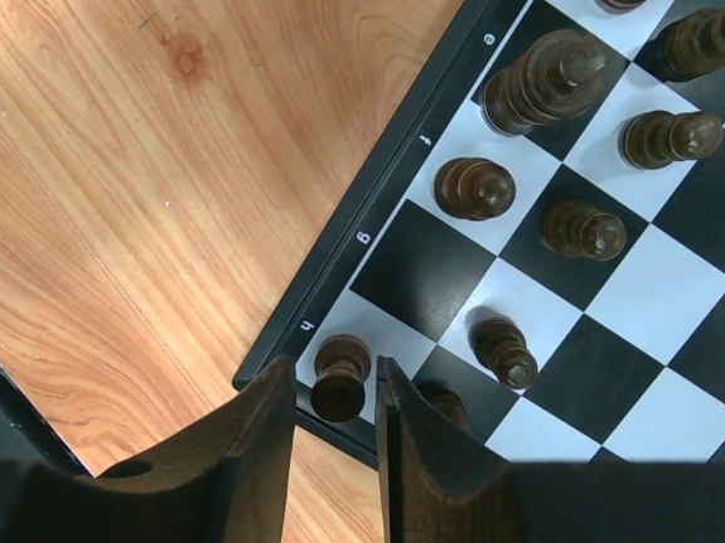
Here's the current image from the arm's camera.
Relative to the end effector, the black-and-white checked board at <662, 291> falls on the right.
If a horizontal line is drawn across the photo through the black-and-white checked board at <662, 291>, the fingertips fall below it.
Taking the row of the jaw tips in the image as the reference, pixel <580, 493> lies below it.
